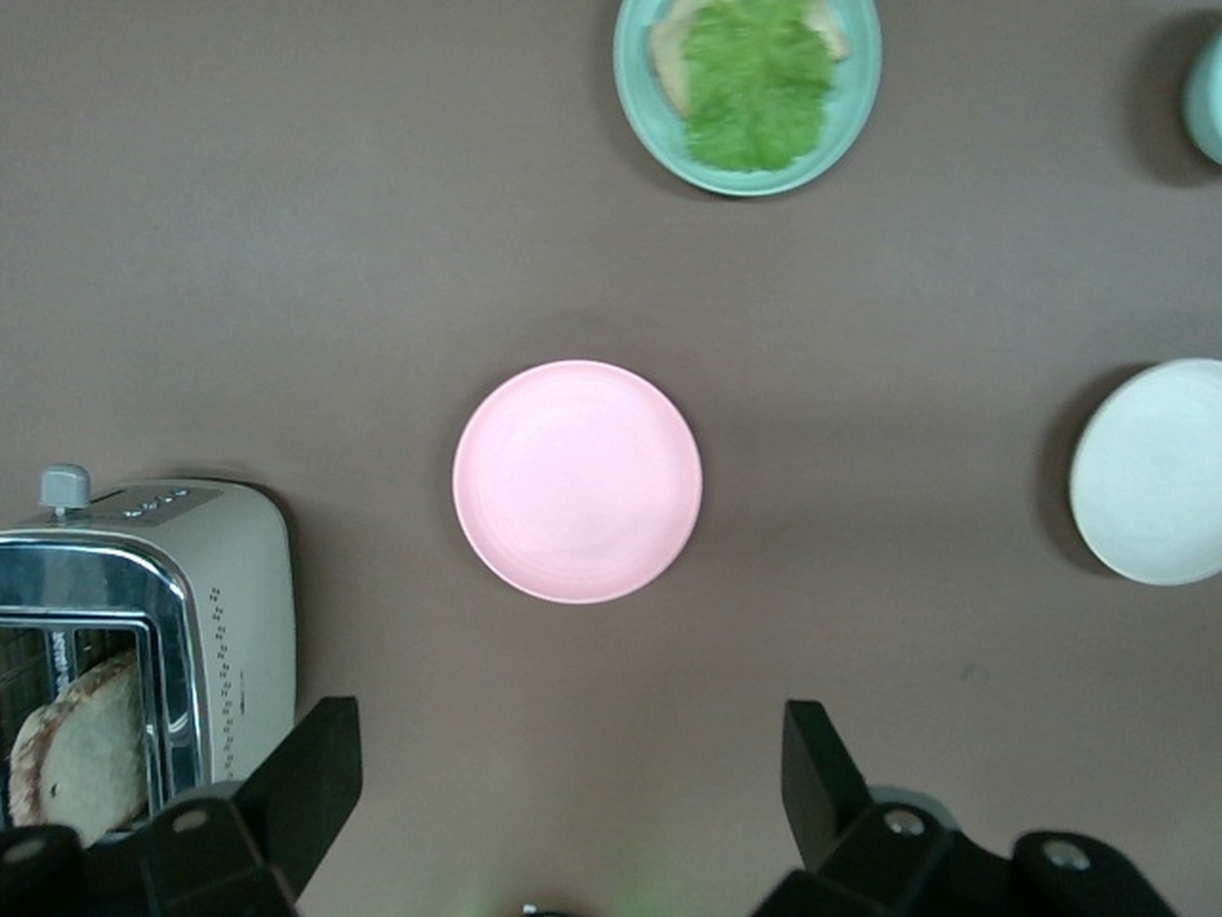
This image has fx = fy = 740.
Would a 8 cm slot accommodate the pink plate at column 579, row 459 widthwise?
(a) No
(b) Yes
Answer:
a
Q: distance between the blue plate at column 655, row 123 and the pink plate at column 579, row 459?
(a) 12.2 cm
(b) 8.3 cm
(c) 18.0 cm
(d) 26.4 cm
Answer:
d
